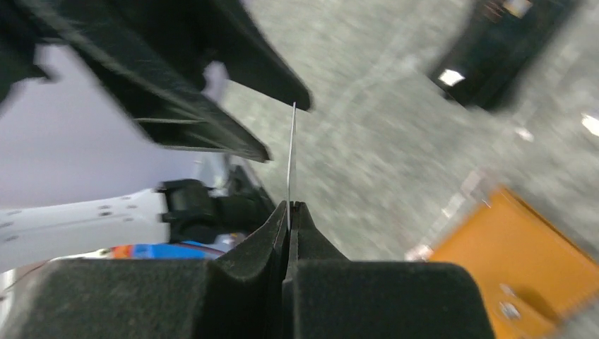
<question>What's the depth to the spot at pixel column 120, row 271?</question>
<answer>32mm</answer>
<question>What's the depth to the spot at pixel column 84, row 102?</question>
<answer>561mm</answer>
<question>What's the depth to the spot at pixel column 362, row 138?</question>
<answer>338mm</answer>
